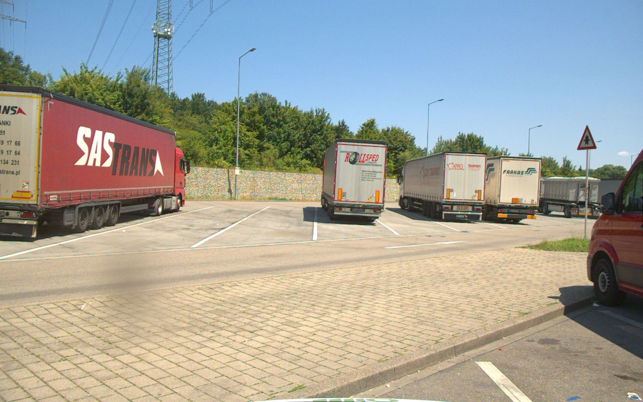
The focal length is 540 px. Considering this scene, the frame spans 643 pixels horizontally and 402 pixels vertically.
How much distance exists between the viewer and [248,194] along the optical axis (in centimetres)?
4959

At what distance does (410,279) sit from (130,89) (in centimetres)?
3994

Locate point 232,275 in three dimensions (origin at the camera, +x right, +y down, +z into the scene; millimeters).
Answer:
(-1710, 1344, 9844)

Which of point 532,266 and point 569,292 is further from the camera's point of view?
point 532,266

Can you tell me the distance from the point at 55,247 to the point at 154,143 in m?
11.1

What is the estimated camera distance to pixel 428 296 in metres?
7.82

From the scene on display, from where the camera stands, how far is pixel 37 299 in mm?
7378

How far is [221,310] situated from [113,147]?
15045 millimetres

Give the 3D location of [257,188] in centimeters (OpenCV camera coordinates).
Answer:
(-649, -79, 5041)

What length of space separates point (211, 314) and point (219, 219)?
1993 cm

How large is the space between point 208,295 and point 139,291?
1.45m

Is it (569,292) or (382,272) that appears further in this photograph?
(382,272)

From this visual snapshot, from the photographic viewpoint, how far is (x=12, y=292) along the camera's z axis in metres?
7.96

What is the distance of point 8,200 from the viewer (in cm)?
1467

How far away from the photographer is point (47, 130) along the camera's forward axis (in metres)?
14.9

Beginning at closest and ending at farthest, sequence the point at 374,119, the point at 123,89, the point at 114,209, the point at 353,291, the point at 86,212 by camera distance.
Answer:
the point at 353,291
the point at 86,212
the point at 114,209
the point at 123,89
the point at 374,119

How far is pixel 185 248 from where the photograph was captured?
15335mm

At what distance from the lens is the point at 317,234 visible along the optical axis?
20852 mm

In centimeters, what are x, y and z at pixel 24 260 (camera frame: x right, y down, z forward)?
(-676, 133, 1211)

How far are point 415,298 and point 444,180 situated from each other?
25.3 metres

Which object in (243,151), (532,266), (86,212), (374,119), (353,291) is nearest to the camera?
(353,291)

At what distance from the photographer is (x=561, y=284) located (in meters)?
9.17

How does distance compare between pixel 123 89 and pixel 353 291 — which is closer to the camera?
pixel 353 291
